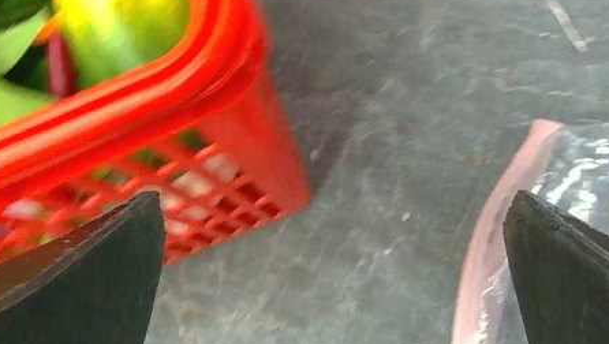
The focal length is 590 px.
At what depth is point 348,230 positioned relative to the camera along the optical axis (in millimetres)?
370

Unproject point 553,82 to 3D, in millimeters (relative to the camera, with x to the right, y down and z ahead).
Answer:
(159, -57, 364)

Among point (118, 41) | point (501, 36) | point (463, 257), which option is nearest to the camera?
point (118, 41)

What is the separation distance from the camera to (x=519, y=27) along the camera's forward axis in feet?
1.25

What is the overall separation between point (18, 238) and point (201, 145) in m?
0.08

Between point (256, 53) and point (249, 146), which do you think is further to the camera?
point (249, 146)

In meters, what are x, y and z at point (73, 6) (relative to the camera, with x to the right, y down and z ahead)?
(-0.087, -0.063, 0.223)

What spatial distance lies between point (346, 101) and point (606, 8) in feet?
0.60

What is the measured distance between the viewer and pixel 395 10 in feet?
1.33

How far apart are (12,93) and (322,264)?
211 mm

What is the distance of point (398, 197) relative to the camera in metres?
0.37

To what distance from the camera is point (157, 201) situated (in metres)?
0.15

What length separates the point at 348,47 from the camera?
1.333 ft

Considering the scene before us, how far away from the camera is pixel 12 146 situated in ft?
0.49

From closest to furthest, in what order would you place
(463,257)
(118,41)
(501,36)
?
(118,41) < (463,257) < (501,36)

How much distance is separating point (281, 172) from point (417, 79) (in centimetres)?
14.5

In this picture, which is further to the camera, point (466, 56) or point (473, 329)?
point (466, 56)

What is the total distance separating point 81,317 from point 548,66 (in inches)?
13.41

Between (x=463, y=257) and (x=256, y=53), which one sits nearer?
(x=256, y=53)

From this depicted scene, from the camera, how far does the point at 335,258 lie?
367mm

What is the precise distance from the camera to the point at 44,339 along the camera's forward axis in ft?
0.30

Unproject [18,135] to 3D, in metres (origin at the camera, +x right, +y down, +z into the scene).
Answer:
(-0.070, -0.009, 0.148)

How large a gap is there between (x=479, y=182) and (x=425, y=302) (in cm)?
8.0
